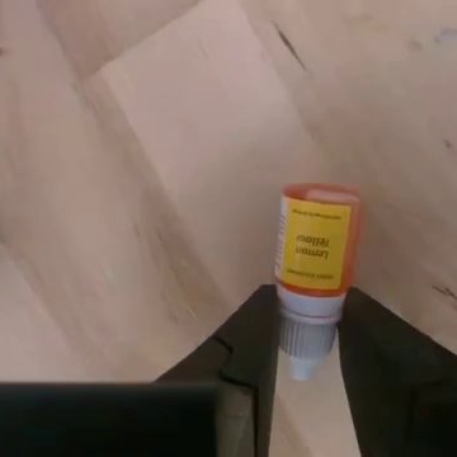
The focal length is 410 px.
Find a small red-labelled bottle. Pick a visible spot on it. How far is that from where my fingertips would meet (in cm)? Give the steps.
Where the fingertips would meet: at (316, 301), depth ≈ 10.9 cm
Small red-labelled bottle: at (320, 213), depth ≈ 8.6 cm
Forward = object depth − fingertip depth = 8.6 − 10.9 = -2.3 cm
Right of the fingertips ≈ -0.1 cm
Down from the fingertips ≈ -2.2 cm
Straight-line distance = √(forward² + right² + down²) = √((-2.3)² + (-0.1)² + (-2.2)²) = 3.2 cm
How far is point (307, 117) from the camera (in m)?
0.10
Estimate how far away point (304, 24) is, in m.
0.10
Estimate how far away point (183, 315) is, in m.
0.11
